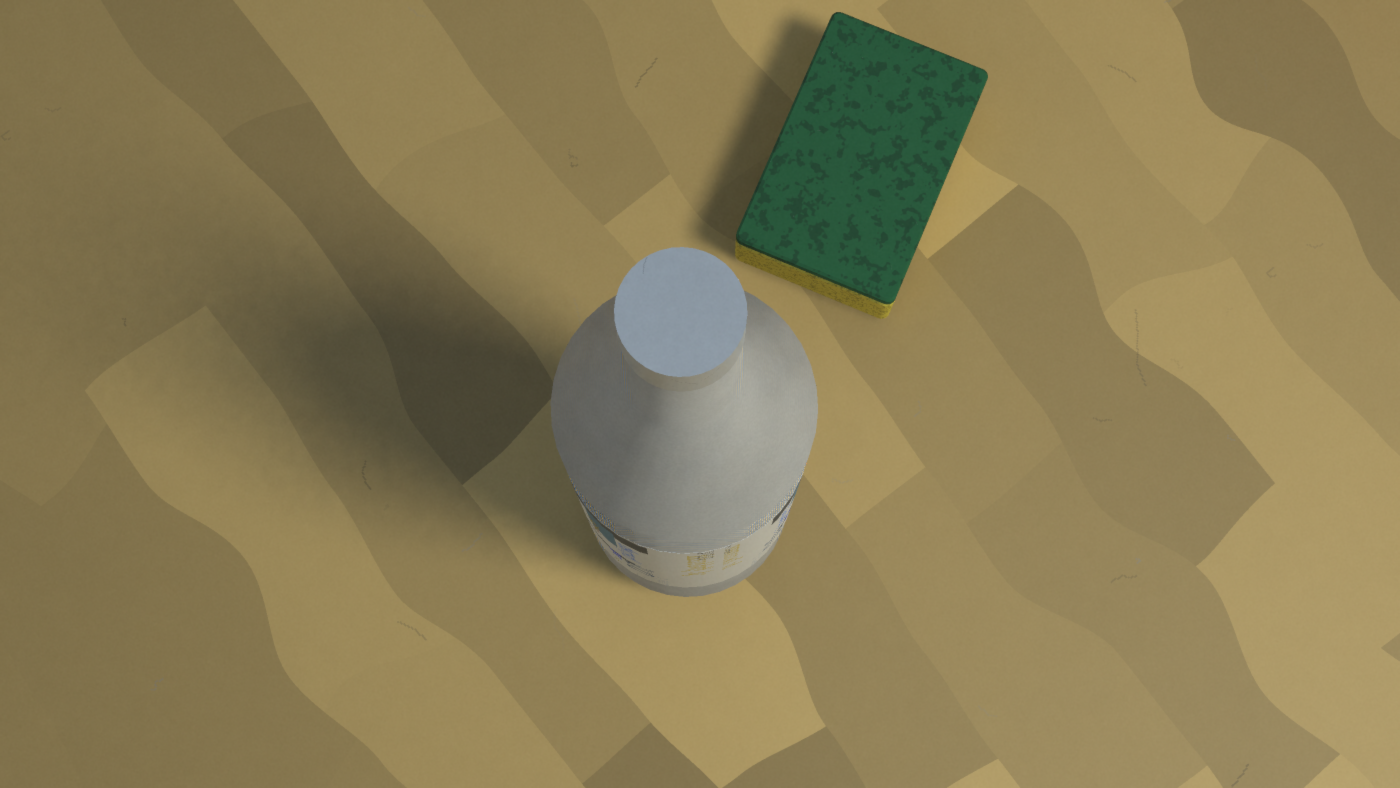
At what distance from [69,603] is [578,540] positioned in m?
0.19

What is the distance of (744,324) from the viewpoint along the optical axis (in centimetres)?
42.9

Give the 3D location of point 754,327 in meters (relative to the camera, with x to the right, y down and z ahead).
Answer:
(0.015, -0.018, 0.516)

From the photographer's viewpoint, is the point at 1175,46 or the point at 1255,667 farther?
the point at 1175,46

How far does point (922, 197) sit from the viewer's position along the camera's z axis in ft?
2.35

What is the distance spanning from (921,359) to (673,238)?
107mm

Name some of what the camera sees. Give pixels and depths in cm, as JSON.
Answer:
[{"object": "sponge", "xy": [859, 164], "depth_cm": 71.9}]

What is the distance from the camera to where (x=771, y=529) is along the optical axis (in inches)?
23.92

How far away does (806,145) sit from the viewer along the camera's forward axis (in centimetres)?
72.0

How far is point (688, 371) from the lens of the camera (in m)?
0.43

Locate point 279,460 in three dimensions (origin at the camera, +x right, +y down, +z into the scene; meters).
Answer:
(-0.160, 0.025, 0.727)

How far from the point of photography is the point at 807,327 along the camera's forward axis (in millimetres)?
738

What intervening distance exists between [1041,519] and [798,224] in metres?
0.14

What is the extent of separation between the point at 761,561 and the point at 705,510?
185mm

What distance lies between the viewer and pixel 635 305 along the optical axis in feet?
1.41

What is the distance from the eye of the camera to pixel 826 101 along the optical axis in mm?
723
